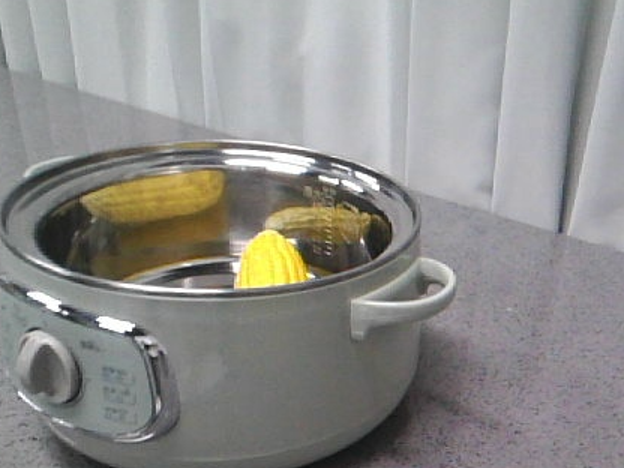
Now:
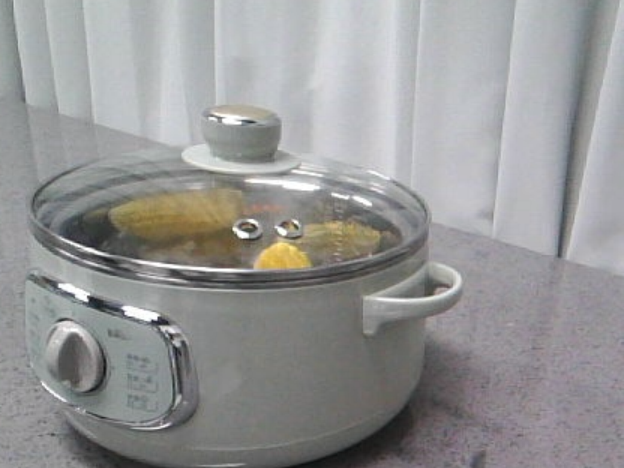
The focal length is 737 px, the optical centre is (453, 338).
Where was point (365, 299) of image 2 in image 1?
[353, 302]
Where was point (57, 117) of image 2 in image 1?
[41, 84]
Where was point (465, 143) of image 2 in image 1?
[463, 113]
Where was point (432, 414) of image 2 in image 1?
[428, 410]
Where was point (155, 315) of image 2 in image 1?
[130, 326]
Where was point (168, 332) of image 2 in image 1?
[144, 343]
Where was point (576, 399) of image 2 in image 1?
[576, 391]
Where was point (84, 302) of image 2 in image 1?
[55, 312]
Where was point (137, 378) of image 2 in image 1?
[114, 390]
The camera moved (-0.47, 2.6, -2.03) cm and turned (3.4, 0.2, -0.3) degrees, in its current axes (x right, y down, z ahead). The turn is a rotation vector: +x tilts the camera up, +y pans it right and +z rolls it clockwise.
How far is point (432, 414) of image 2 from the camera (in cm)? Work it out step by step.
In image 1: (428, 410)
Lens distortion: small
Corrected for the turn = (428, 410) rotated by (-3.4, -0.2, 0.3) degrees = (425, 454)
Disparity in y = 454 - 414 = 40 px
Pixels from centre = 454 - 338 = 116 px
Depth = (focal length · move down - pixels from centre · move ahead) / disparity = (737 · 2.6 - 116 · (-2.03)) / 40 = (1916.2 - (-235.48)) / 40 = 2151.68 / 40 = 53.8 cm
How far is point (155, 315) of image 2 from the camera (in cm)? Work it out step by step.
In image 1: (130, 326)
Lens distortion: small
Corrected for the turn = (130, 326) rotated by (-3.4, -0.2, 0.3) degrees = (127, 368)
Disparity in y = 368 - 315 = 53 px
Pixels from centre = 368 - 338 = 30 px
Depth = (focal length · move down - pixels from centre · move ahead) / disparity = (737 · 2.6 - 30 · (-2.03)) / 53 = (1916.2 - (-60.9)) / 53 = 1977.1 / 53 = 37.3 cm
